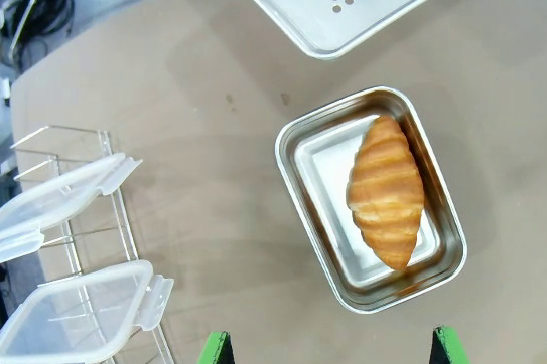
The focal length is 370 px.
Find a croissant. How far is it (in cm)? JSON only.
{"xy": [386, 187], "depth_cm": 31.7}
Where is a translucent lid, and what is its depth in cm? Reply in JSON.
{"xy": [56, 333], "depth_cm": 26.8}
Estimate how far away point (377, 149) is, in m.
0.325
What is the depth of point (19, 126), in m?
0.361
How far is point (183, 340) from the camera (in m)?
0.388
